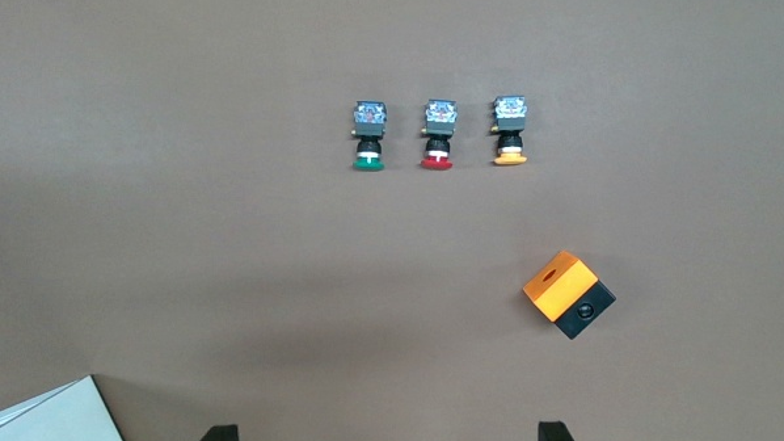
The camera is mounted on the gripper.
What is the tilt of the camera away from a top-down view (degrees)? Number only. 7
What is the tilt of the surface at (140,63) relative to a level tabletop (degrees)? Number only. 0
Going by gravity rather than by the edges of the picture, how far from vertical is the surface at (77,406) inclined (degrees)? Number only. 1
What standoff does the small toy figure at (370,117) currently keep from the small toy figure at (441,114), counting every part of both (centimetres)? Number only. 4.4
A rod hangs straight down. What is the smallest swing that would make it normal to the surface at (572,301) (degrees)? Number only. 1
